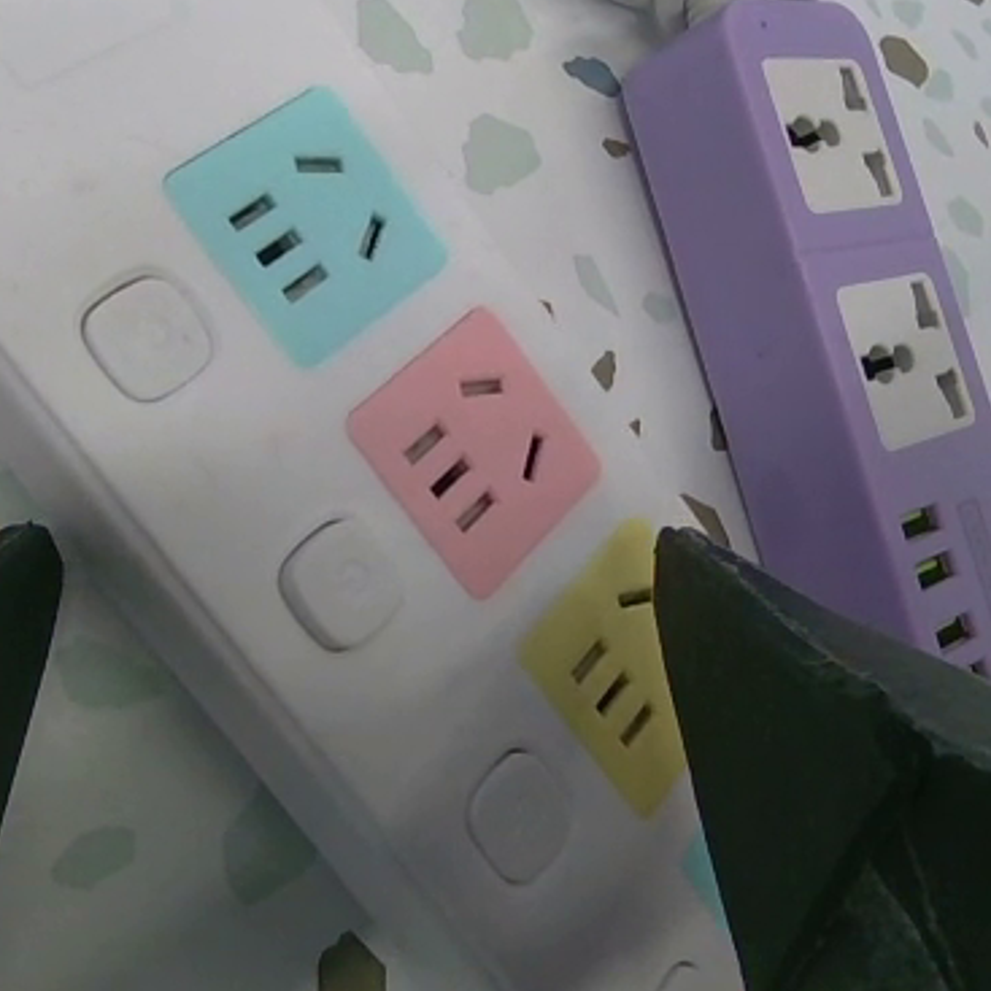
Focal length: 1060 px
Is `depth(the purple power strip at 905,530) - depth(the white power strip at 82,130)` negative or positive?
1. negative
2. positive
2.
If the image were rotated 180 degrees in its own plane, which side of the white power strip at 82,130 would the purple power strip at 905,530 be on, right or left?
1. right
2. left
2.
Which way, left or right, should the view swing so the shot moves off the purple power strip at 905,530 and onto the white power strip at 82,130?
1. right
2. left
2.
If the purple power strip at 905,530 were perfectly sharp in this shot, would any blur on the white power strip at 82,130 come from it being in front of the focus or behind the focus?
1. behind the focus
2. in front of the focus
2.
